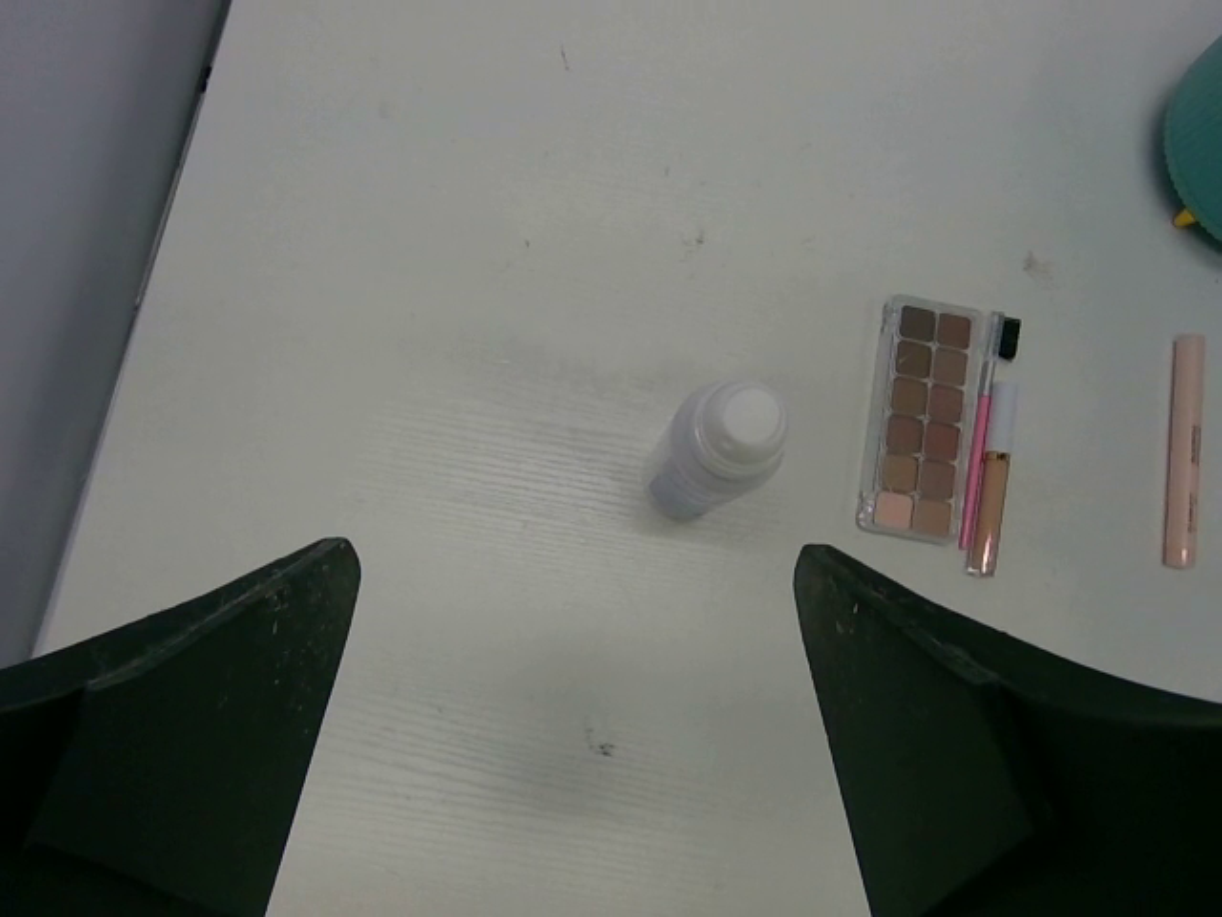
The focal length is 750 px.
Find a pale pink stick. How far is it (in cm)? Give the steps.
Position in the image: (1184, 449)
Edges: (1178, 568), (1189, 335)
Span in the image = √((1189 − 1178)² + (568 − 335)²) = 233 px
Actual span ≈ 13.2 cm
Distance from the camera = focal length × actual span / span in the image = 750 × 13.2 / 233 = 42.5 cm
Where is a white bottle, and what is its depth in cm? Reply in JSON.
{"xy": [715, 449], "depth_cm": 24.7}
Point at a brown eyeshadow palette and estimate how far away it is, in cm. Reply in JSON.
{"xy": [928, 438], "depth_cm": 39.9}
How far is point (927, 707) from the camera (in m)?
0.09
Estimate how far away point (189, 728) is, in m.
0.09
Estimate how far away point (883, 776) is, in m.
0.10
